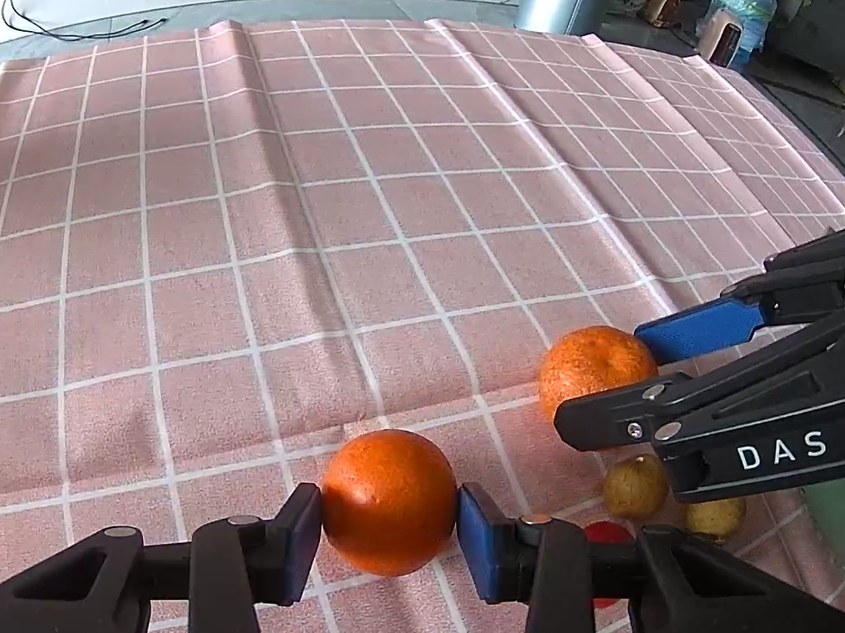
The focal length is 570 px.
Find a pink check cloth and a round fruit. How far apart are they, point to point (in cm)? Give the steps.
Pink check cloth: pixel (91, 290), depth ≈ 20.8 cm
Round fruit: pixel (389, 494), depth ≈ 14.1 cm
Gap in the image plane ≈ 13.9 cm
Depth gap = 20.8 - 14.1 = 6.7 cm
Straight-line distance = sqrt(gap in the image plane^2 + depth gap^2) = sqrt(13.9^2 + 6.7^2) = 15.4 cm
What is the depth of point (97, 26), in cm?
110.3
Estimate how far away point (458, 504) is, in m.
0.147
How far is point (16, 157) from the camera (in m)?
0.246
